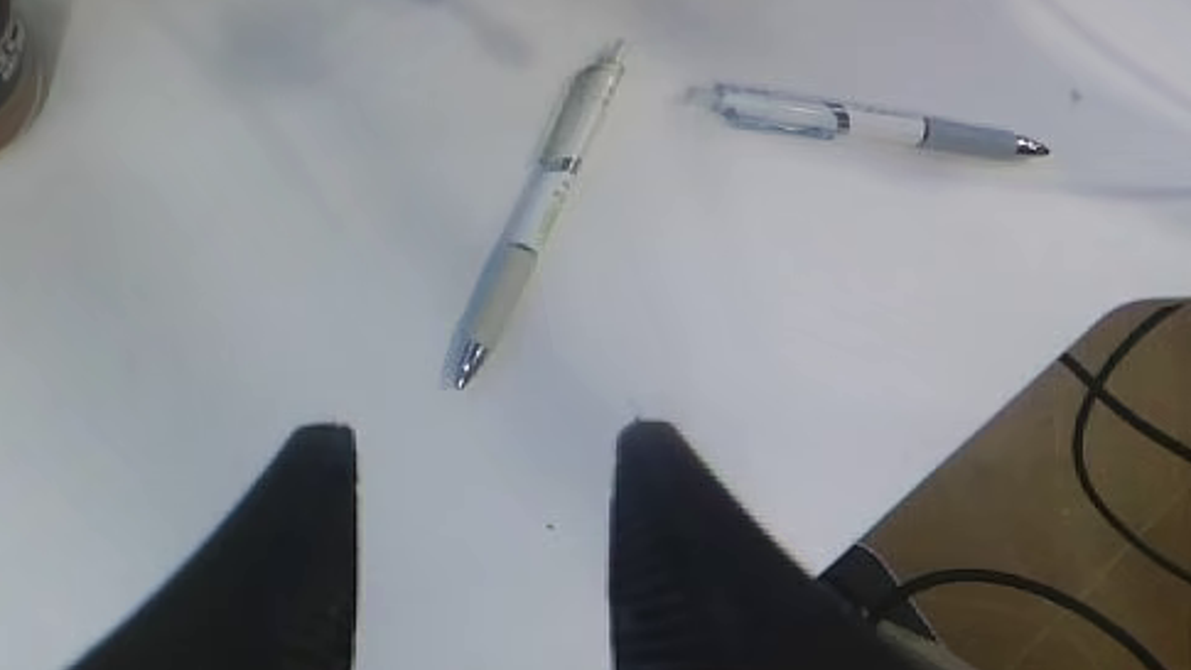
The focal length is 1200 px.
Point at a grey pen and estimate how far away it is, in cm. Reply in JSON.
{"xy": [593, 87], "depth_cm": 45.2}
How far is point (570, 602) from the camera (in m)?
0.402
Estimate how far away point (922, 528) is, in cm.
115.2
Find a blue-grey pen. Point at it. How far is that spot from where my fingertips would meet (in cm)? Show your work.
Where the fingertips would meet: pixel (487, 511), depth ~ 12.0 cm
Blue-grey pen: pixel (750, 109), depth ~ 46.6 cm
Ahead = object depth - fingertip depth = 46.6 - 12.0 = 34.6 cm
Right of the fingertips ~ 10.8 cm
Down from the fingertips ~ -6.4 cm
Total distance = sqrt(ahead**2 + right**2 + down**2) = sqrt(34.6**2 + 10.8**2 + (-6.4)**2) = 36.8 cm
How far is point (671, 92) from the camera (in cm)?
46.7
